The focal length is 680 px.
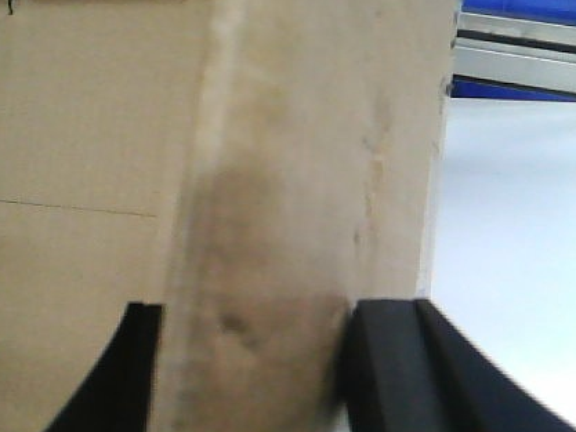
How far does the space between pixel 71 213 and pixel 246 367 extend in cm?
31.7

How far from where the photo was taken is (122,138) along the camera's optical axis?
370mm

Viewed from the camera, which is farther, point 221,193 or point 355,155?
point 355,155

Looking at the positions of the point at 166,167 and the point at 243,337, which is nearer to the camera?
the point at 243,337

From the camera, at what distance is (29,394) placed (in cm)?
36.8

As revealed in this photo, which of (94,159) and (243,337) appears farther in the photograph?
(94,159)

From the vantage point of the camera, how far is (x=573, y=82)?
724mm

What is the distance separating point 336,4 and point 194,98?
268mm

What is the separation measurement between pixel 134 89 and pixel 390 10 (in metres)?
0.266

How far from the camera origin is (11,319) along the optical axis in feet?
1.239

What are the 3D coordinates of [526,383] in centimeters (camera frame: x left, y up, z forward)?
(-18.5, -12.9, 55.5)

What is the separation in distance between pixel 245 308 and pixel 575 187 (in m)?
0.624

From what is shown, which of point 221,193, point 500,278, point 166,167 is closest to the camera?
point 221,193

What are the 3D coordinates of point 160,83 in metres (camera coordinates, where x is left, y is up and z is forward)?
(0.069, 0.072, 0.366)

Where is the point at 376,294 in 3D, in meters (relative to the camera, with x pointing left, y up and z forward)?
(-0.017, -0.015, 0.135)

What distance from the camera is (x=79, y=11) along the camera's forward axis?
38.4 centimetres

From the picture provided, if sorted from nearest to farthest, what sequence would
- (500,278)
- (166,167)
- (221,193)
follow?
(221,193) → (166,167) → (500,278)

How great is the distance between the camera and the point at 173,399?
2.80 inches

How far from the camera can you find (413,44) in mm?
153

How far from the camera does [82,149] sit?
0.375 meters

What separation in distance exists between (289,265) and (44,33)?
354 mm

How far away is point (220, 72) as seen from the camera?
7.2 cm

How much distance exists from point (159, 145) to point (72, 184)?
55 mm
